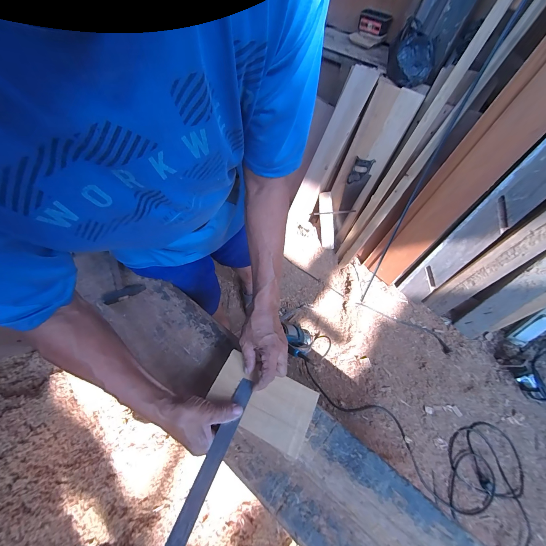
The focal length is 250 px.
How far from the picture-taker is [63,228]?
0.262 metres

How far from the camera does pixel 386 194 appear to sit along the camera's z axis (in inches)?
46.32

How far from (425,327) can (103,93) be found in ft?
4.905

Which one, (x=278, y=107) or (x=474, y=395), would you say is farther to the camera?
(x=474, y=395)

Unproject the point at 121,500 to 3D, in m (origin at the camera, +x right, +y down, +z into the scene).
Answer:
(-0.340, 0.510, 0.556)

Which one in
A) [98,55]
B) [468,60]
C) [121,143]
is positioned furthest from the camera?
[468,60]

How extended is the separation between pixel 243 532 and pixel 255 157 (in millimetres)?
839

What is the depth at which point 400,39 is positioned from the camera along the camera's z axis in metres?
0.925

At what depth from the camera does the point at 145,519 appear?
53.0 cm

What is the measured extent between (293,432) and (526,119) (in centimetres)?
106.3

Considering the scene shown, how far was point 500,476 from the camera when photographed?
0.995m

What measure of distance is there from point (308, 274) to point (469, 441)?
1011mm

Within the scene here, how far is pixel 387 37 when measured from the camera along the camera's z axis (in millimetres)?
1120

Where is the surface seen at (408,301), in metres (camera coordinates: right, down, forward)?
(0.732, 0.156, 1.344)

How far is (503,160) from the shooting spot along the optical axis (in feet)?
2.700

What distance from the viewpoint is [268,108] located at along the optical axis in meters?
0.282

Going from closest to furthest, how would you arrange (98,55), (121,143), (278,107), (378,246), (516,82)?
(98,55), (121,143), (278,107), (516,82), (378,246)

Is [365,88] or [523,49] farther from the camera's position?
[365,88]

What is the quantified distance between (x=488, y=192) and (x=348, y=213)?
603mm

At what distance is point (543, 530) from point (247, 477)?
130.4cm

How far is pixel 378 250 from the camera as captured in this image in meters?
1.298

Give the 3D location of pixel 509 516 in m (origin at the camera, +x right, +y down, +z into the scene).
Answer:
(0.886, 0.912, 0.931)

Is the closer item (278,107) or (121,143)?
(121,143)
